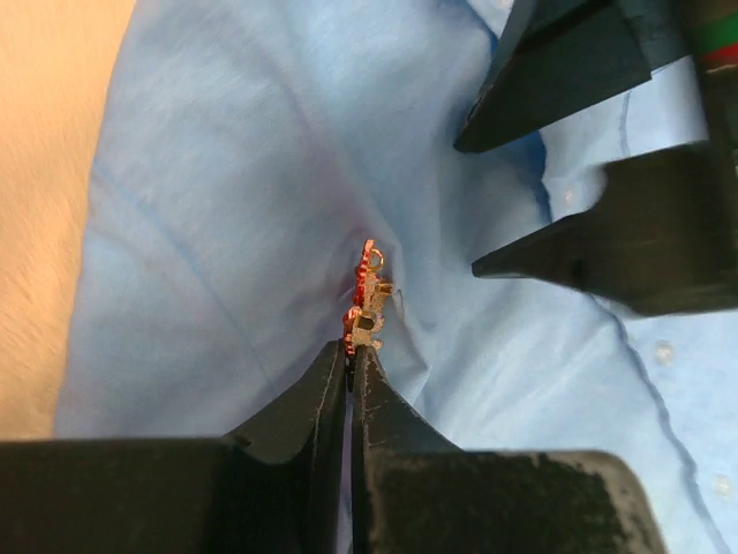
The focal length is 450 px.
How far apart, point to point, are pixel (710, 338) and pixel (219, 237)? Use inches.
9.5
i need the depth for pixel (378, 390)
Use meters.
0.102
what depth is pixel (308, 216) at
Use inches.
6.3
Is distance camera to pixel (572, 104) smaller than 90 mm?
No
